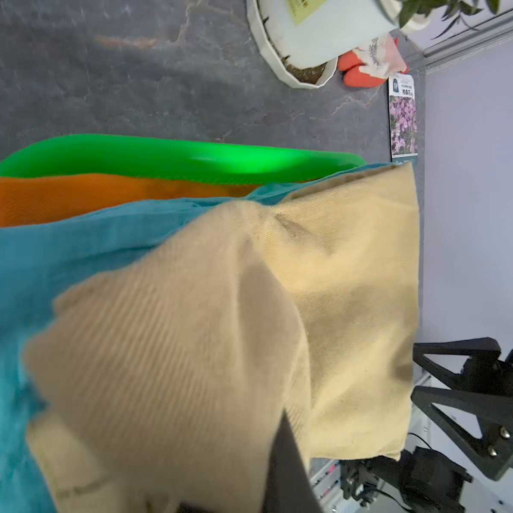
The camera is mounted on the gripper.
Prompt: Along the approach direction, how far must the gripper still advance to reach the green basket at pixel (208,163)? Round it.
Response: approx. 14 centimeters

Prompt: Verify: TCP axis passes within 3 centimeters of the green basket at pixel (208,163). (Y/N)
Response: N

